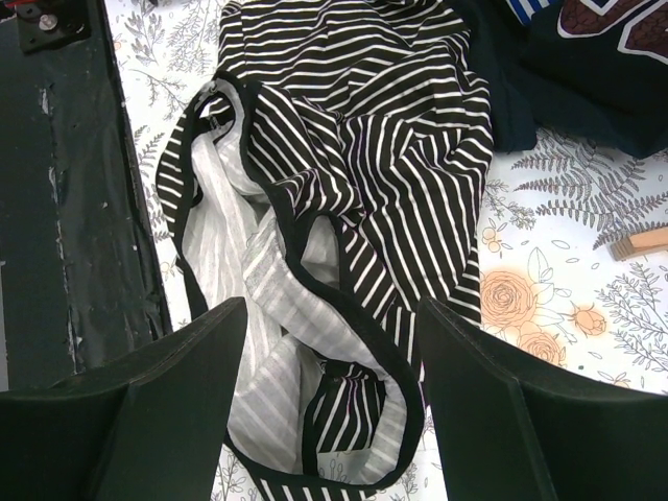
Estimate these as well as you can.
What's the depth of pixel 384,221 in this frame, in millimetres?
about 257 mm
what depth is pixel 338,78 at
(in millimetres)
about 307 mm
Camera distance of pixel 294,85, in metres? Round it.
about 0.32 m
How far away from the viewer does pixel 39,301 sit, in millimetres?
about 327 mm
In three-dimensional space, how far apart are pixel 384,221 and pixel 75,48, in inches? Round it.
about 15 in
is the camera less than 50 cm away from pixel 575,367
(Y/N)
Y
